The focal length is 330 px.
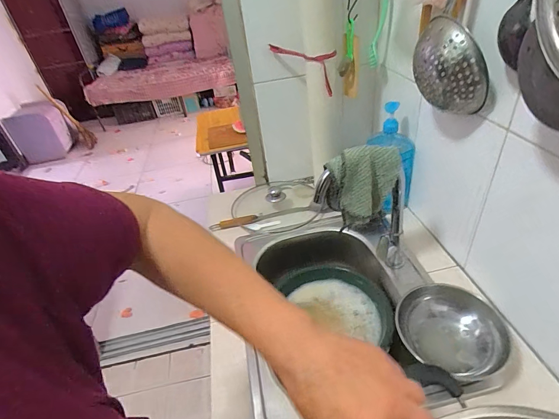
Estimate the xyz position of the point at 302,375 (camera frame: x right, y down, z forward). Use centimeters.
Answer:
(1.8, 13.1, 26.1)

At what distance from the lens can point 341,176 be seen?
0.559 m

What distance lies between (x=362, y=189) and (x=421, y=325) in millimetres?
270

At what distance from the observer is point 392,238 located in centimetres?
70.2

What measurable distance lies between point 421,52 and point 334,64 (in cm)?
29.1

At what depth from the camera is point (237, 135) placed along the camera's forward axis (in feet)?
6.309

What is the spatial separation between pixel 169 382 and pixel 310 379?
1.314 meters

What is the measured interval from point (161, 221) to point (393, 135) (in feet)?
2.235

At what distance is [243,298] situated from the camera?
0.288 metres

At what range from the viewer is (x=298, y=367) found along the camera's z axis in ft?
0.860

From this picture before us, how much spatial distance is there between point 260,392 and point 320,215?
48.2 cm

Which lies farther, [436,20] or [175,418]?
[175,418]

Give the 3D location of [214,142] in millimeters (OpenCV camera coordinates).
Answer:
(-374, -381, 1882)

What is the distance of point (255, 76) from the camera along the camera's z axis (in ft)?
3.003

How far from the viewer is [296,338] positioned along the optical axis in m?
0.272

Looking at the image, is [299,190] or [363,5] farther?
[299,190]

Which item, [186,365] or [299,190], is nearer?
[299,190]

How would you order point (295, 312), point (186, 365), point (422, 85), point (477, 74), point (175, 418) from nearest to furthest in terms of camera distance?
point (295, 312) → point (477, 74) → point (422, 85) → point (175, 418) → point (186, 365)

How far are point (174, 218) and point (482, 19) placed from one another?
614 mm

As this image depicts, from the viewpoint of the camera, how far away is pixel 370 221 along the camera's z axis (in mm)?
841

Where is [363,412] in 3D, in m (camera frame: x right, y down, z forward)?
(0.062, 0.149, 0.242)

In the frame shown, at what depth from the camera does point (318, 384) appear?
0.837 ft

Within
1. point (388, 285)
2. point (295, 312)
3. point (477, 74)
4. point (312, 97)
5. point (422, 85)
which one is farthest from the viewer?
point (312, 97)
